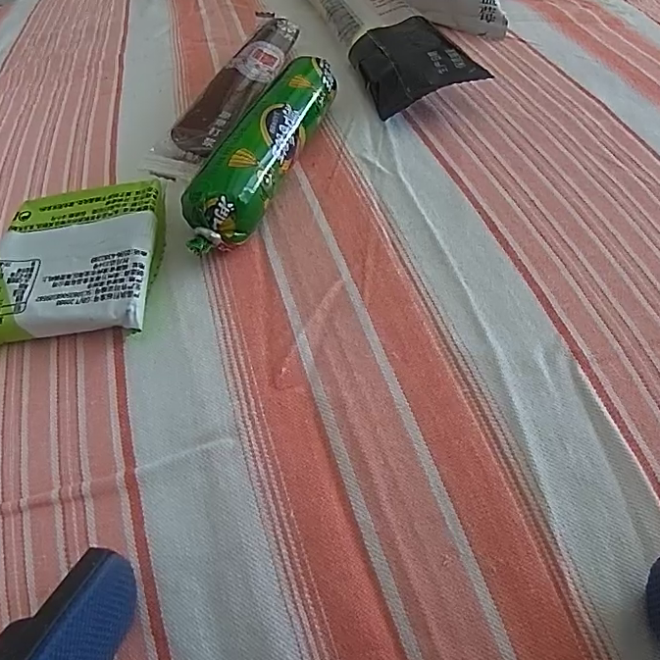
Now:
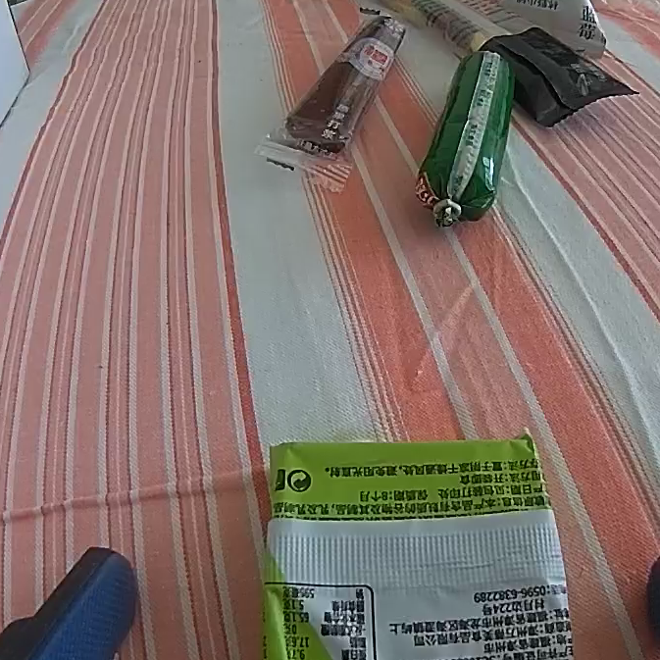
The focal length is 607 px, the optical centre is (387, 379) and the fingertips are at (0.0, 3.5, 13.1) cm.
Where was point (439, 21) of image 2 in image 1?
[334, 17]
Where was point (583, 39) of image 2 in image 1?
[484, 23]
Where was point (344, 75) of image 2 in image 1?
[230, 81]
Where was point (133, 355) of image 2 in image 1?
[27, 371]
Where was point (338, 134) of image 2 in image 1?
[218, 142]
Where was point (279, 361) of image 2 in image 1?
[154, 367]
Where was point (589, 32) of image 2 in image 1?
[490, 15]
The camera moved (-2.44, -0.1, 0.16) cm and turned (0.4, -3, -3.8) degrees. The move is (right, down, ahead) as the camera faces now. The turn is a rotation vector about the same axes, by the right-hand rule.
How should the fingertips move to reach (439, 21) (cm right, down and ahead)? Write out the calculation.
In image 1: (334, 17)
Lens distortion: too large to triangulate
Estimated depth ~ 25.0 cm
Right of the camera ~ 2.5 cm
Down from the camera ~ -17.0 cm
From the fingertips = (right, down, depth) - fingertips = (2.5, -17.0, 25.0) - (0.0, 3.5, 13.1) = (2.5, -20.5, 11.9) cm
Between the fingers? no
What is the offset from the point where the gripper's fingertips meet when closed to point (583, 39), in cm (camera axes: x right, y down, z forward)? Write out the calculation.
In image 1: (484, 23)
Lens distortion: too large to triangulate
Estimated depth ~ 25.2 cm
Right of the camera ~ 9.6 cm
Down from the camera ~ -16.7 cm
From the fingertips = (right, down, depth) - fingertips = (9.6, -16.7, 25.2) - (0.0, 3.5, 13.1) = (9.6, -20.2, 12.1) cm
Between the fingers? no
